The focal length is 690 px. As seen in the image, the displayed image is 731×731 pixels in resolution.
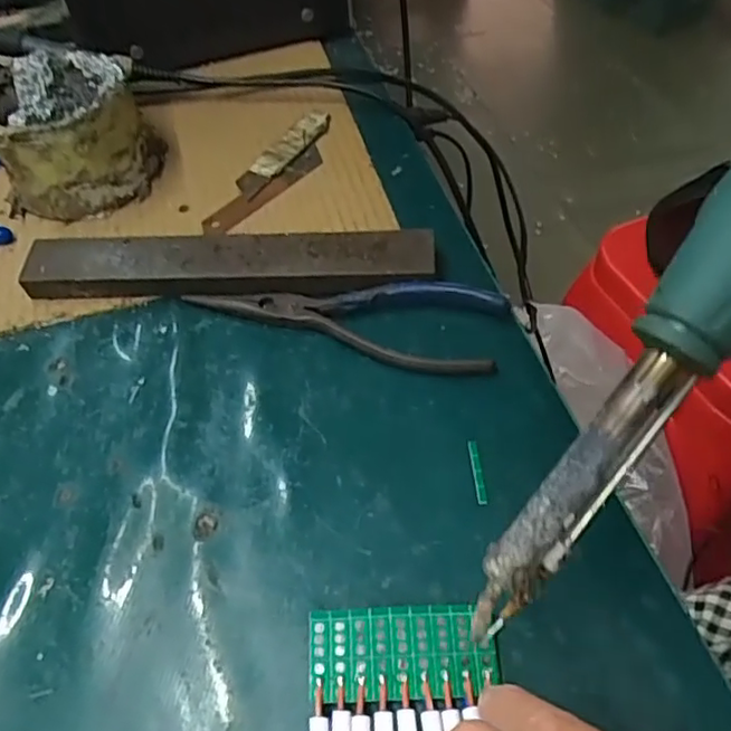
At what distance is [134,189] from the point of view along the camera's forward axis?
39.8 centimetres

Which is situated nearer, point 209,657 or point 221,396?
point 209,657

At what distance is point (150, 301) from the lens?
1.165 feet

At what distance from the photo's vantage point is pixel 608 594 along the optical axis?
243 mm

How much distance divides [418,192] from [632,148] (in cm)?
139.1

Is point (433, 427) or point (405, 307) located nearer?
point (433, 427)

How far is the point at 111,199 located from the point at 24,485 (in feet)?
0.57

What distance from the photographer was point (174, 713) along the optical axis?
234 millimetres

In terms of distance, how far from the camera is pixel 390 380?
312mm

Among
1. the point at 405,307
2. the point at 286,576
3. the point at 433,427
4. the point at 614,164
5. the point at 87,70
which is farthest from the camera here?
the point at 614,164

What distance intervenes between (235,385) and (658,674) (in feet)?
0.67

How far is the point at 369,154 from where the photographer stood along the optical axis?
16.18 inches

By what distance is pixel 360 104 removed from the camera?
0.44 meters

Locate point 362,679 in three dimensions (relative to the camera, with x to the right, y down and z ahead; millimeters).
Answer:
(-1, 104, 228)

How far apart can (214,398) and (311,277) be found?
0.08m

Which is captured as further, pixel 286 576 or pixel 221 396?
pixel 221 396

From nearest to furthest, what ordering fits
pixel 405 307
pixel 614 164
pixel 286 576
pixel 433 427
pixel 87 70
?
pixel 286 576 < pixel 433 427 < pixel 405 307 < pixel 87 70 < pixel 614 164

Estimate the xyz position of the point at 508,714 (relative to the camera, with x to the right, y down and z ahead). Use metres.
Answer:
(0.041, 0.100, 0.197)

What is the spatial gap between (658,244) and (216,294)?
0.56 m

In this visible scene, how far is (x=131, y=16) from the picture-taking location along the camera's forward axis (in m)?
0.45

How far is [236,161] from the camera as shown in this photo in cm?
41.9

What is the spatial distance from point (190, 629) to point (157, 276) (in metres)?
0.17

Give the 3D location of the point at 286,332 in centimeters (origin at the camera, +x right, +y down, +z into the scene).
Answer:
(-3.8, -1.6, 33.5)
